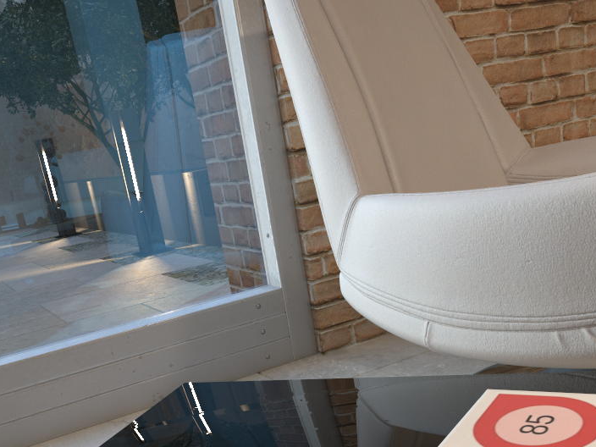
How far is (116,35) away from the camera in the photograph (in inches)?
78.7

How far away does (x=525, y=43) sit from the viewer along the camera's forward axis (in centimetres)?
252

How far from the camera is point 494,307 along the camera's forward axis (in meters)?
1.14

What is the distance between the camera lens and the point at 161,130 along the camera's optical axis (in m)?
2.06

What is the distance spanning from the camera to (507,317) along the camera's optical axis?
1.13m

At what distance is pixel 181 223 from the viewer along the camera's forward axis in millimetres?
2084

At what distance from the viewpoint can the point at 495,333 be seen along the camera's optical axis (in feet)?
3.76

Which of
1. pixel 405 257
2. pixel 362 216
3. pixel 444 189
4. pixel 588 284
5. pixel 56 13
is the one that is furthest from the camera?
pixel 56 13

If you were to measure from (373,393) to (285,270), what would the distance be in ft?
4.32

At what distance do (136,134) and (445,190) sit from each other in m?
0.82

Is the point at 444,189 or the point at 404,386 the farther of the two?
the point at 444,189

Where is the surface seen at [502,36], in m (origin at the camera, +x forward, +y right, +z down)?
(2.48, 0.62, -0.55)

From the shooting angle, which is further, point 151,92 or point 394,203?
point 151,92

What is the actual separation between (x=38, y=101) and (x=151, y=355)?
0.69m

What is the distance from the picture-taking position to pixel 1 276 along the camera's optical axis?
6.09ft

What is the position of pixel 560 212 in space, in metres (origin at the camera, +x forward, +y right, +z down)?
(1.05, 0.36, -0.01)

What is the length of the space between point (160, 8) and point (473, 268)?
124 cm

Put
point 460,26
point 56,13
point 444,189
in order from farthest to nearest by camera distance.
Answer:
point 460,26 > point 56,13 > point 444,189

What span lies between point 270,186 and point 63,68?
60cm

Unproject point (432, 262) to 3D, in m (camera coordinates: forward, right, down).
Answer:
(1.25, 0.22, 0.07)

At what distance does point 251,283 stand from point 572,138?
4.08ft

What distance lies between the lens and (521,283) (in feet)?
3.62

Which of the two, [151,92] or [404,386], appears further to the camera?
[151,92]
